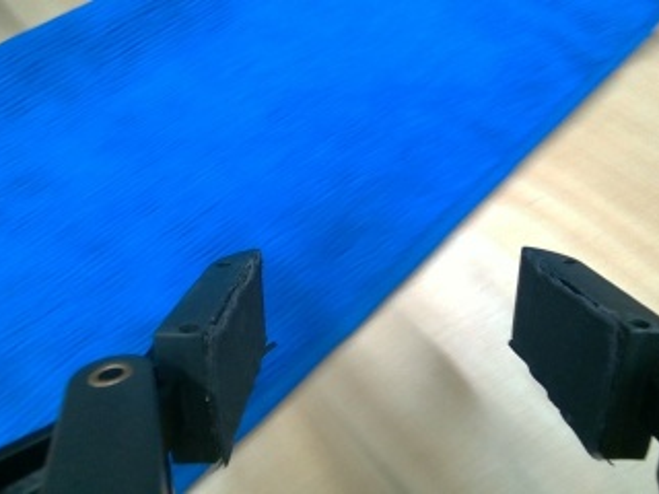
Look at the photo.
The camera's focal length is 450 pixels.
Q1. Need depth of the spot at (x=421, y=48) from the camera. (Unit: m) Round it. Answer in JSON.
A1. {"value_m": 0.18}

Q2. Need depth of the spot at (x=365, y=326) from the camera. (Unit: m) Round it. Answer in JSON.
A2. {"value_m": 0.13}

Q3. Need depth of the spot at (x=50, y=175) from the camera. (Unit: m) Round it. Answer in JSON.
A3. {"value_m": 0.15}

Q4. Need depth of the spot at (x=627, y=192) from the camera. (Unit: m) Round it. Answer in JSON.
A4. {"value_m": 0.15}

Q5. Need depth of the spot at (x=118, y=192) from the camera. (Unit: m) Round it. Answer in JSON.
A5. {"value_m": 0.15}

